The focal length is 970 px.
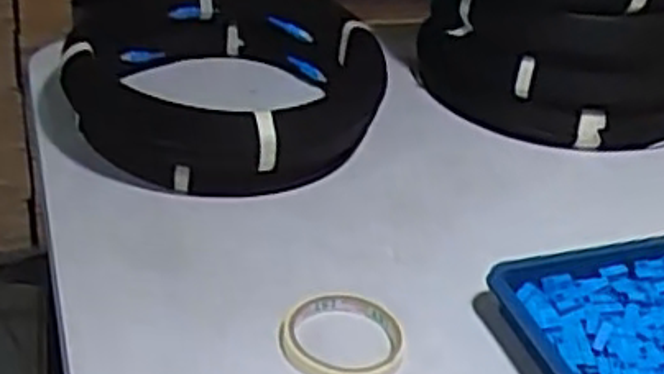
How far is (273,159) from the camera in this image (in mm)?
824

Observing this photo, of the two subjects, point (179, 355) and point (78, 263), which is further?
point (78, 263)

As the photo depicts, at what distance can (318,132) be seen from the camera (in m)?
0.845

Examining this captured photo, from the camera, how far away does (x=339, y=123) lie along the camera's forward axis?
85.0 centimetres

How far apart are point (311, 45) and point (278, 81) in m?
0.066

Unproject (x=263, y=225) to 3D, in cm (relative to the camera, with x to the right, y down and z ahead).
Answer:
(-5.8, 3.3, 82.6)

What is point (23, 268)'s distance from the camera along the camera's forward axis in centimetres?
170.9

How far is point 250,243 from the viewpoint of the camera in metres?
0.803

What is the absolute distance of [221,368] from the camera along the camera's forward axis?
0.684 metres

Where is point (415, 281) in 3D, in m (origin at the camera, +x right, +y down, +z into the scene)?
(0.067, 0.076, 0.784)

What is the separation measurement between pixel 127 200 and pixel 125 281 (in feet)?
0.388

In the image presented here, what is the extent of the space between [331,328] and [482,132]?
350 mm

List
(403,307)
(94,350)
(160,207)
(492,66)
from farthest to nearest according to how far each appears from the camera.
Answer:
(492,66)
(160,207)
(403,307)
(94,350)

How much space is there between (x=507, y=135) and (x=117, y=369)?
0.485 meters

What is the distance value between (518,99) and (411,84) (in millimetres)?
133

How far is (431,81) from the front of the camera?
3.409ft

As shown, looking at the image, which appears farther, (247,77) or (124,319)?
(247,77)

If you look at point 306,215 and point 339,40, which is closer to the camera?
point 306,215

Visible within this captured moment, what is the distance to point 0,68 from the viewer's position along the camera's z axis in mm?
1613

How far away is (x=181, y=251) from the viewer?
785 mm

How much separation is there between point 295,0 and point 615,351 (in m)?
0.471

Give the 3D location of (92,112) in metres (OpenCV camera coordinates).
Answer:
(-0.214, -0.067, 0.869)

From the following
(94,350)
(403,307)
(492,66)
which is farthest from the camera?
(492,66)
